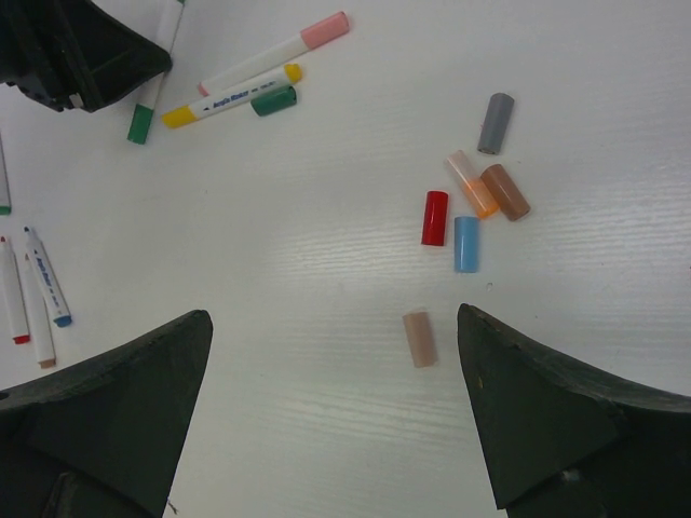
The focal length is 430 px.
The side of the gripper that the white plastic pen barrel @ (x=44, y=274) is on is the left.
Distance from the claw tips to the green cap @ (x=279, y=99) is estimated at 7.6 inches.
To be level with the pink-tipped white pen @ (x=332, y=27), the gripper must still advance 8.2 inches.
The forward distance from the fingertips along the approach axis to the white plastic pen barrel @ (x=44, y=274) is 6.4 inches.
